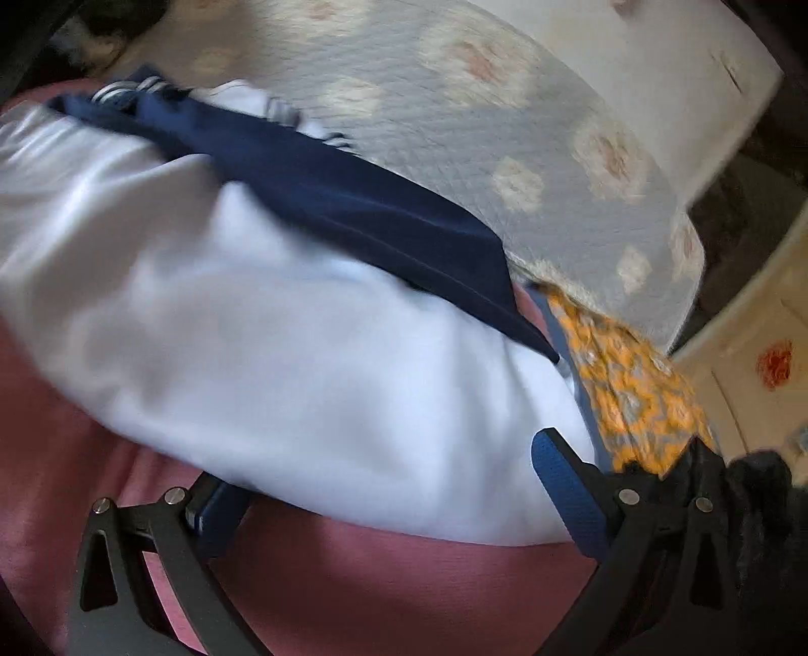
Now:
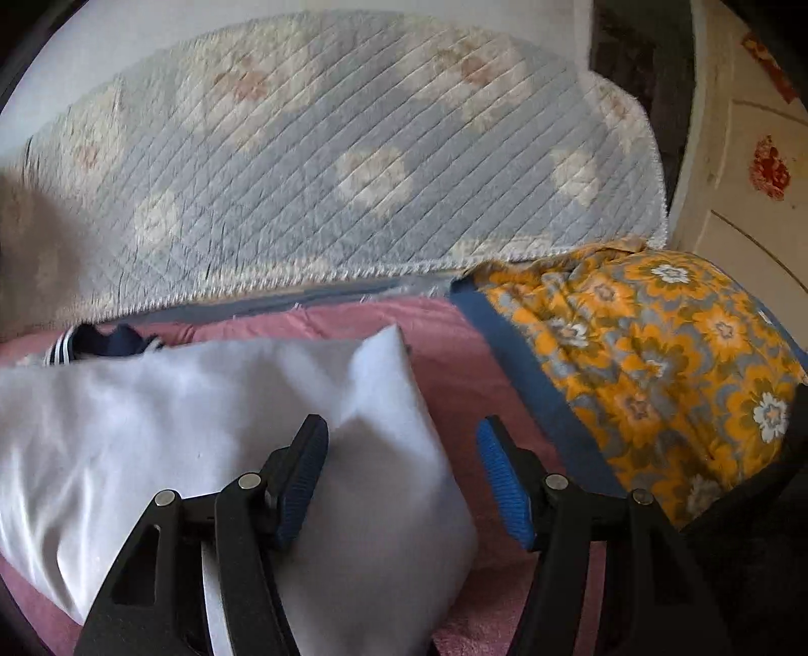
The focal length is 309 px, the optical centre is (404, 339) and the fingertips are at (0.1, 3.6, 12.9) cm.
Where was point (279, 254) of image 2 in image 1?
[434, 188]
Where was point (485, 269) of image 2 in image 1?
[550, 287]
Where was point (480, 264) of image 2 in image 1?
[548, 281]
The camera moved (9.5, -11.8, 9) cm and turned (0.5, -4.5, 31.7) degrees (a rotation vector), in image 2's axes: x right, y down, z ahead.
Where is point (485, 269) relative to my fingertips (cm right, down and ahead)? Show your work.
In image 1: (550, 287)
Lens distortion: too large to triangulate
Depth: about 35.2 cm
Right of the camera: about 9.7 cm
Down from the camera: about -8.3 cm
From the fingertips = (right, down, depth) - fingertips = (9.7, -8.3, 35.2) - (0.1, 3.6, 12.9) = (9.6, -11.9, 22.3) cm
Is that point where the fingertips would close? no
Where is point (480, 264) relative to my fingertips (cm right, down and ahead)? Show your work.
In image 1: (548, 281)
Lens distortion: too large to triangulate
Depth: about 34.6 cm
Right of the camera: about 8.9 cm
Down from the camera: about -8.8 cm
From the fingertips = (right, down, depth) - fingertips = (8.9, -8.8, 34.6) - (0.1, 3.6, 12.9) = (8.8, -12.4, 21.7) cm
Is that point where the fingertips would close? no
